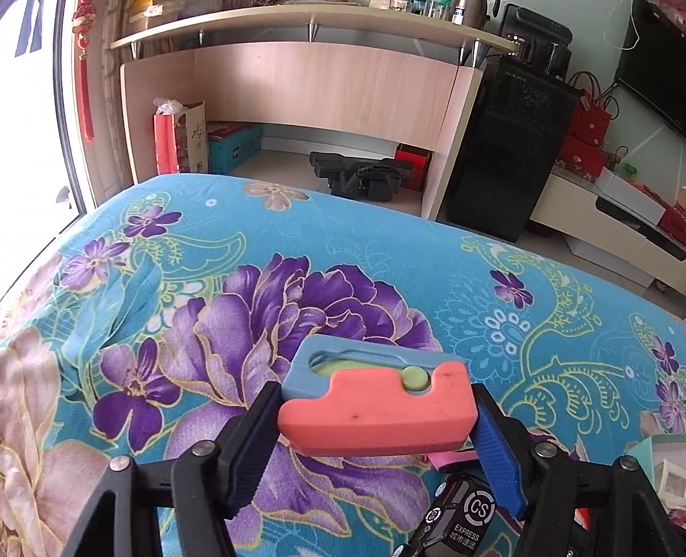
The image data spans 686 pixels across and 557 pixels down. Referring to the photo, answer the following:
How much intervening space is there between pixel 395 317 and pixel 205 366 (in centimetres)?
13.7

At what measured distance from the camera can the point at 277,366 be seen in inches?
7.30

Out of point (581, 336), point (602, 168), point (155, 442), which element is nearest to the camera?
point (155, 442)

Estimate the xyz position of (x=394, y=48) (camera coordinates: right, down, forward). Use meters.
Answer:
(0.200, -1.049, 1.112)

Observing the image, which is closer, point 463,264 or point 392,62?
point 463,264

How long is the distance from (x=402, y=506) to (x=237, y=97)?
1547 millimetres

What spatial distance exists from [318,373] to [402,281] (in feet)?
0.506

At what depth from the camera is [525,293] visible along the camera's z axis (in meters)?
0.253

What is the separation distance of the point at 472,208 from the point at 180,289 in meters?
1.143

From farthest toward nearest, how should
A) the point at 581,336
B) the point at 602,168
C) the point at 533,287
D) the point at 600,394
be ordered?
1. the point at 602,168
2. the point at 533,287
3. the point at 581,336
4. the point at 600,394

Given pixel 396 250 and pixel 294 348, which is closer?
pixel 294 348

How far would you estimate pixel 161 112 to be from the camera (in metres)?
0.932

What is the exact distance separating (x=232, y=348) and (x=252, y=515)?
4.10 inches

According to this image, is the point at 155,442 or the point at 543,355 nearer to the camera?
the point at 155,442

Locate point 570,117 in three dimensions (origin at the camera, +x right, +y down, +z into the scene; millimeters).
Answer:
(773, -593, 766)

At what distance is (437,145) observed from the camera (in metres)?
1.141

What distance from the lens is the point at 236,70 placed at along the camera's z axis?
112.6cm

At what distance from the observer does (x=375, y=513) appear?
4.93 inches

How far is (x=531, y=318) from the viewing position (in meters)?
0.233

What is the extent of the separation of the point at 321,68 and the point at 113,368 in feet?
4.256

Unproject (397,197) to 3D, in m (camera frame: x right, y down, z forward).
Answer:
(0.217, -0.331, 1.215)

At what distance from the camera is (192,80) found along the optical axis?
1139 millimetres

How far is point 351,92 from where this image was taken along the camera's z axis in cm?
111.5
